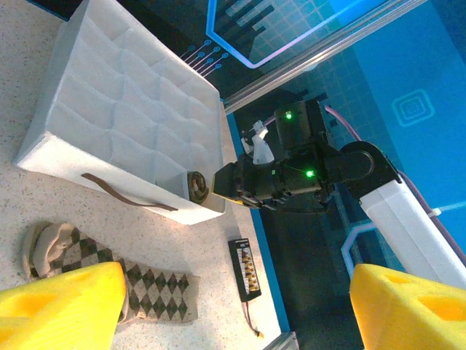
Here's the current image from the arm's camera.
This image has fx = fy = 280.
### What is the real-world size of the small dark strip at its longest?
About 0.142 metres

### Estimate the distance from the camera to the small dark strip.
About 0.684 metres

